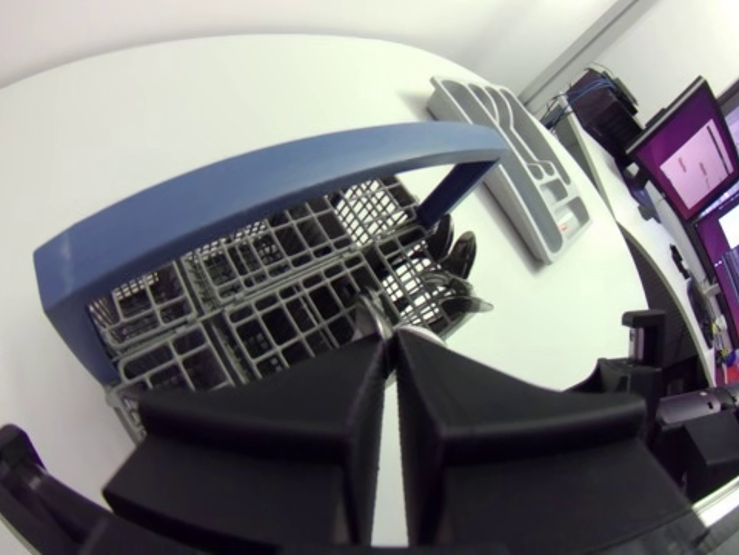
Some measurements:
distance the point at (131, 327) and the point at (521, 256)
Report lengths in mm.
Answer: about 493mm
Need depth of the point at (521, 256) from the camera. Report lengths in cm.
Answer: about 48.8cm
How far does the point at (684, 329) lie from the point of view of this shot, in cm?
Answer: about 150.3cm
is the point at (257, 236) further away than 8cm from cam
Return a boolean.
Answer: true
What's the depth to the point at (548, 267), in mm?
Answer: about 514mm
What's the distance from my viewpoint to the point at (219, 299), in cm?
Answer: about 15.3cm
